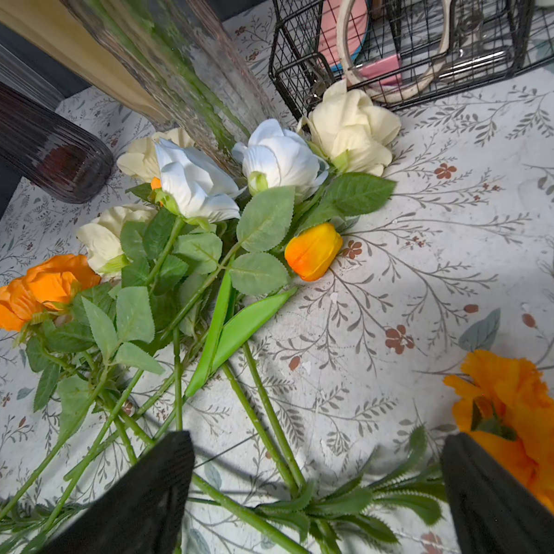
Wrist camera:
Input: Suppose the orange bud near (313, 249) slid a tiny bit left within the picture. Would its on-screen distance from the ruffled orange marigold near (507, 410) grow?
Output: Yes.
Input: Suppose a person claims the ruffled orange marigold is closer to the lens than the orange bud. Is that person wrong or right?
Output: Right.
Input: The arm nudges the orange bud directly toward the ruffled orange marigold. In which image direction does the orange bud move, left or right?
Output: Right.
Input: With pixel rows counted downward from the top edge, which has the larger row number, the orange bud or the ruffled orange marigold?
Output: The ruffled orange marigold.
Input: To stretch a string straight from the camera to one object, which needs the shorter string, the ruffled orange marigold or the orange bud?
Output: The ruffled orange marigold.
Input: When a scanner sweeps this picture from top to bottom, does it reach the ruffled orange marigold later than the orange bud?
Output: Yes.
